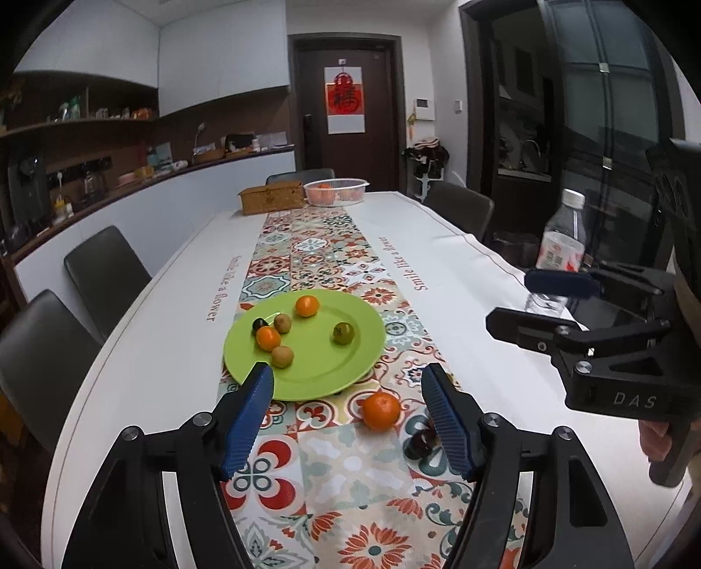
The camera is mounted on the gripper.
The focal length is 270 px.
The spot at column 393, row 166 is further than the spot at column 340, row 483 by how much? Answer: That's about 211.1 cm.
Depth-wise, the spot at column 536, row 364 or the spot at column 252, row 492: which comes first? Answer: The nearer one is the spot at column 252, row 492.
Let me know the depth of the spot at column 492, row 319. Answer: 12.9 cm, roughly.
